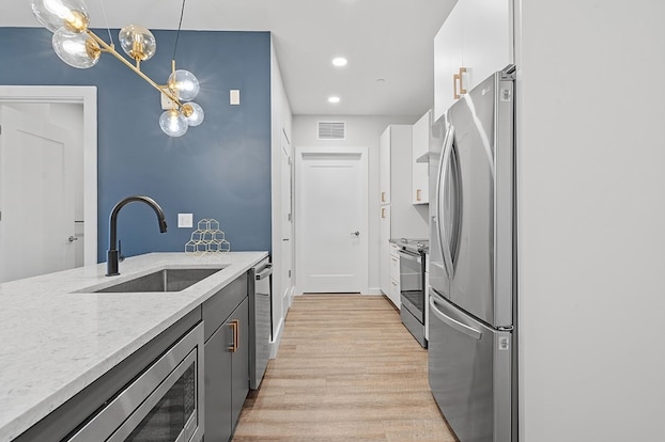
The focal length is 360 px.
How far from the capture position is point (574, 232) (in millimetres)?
1396

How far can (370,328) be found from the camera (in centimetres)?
377

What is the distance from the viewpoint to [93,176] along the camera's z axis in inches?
111

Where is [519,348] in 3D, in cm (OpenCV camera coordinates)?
(72, 50, 142)

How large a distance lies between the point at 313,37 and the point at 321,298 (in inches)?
133

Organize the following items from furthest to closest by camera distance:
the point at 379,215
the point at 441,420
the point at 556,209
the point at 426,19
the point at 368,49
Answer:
the point at 379,215 > the point at 368,49 > the point at 426,19 > the point at 441,420 > the point at 556,209

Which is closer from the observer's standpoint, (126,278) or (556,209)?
(556,209)

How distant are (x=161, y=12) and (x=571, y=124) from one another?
2.73m

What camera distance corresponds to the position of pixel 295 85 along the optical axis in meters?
4.16

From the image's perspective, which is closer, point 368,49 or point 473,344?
point 473,344

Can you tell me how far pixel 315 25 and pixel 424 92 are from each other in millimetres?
1995

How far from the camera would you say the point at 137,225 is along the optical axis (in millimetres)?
2868

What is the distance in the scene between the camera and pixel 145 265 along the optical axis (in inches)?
80.2

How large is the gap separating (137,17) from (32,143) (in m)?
1.57

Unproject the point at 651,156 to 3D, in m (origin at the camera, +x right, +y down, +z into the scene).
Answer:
(1.23, -0.25, 1.41)

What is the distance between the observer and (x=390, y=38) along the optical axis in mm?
3058

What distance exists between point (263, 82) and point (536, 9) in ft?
6.67

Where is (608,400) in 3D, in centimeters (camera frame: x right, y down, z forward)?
(106, 69, 140)

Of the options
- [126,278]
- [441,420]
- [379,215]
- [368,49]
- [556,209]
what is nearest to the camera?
[556,209]

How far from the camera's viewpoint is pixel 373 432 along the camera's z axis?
1.93 m

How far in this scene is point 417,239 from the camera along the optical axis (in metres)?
4.67

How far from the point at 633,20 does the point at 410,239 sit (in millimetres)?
3352

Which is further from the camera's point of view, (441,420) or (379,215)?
(379,215)
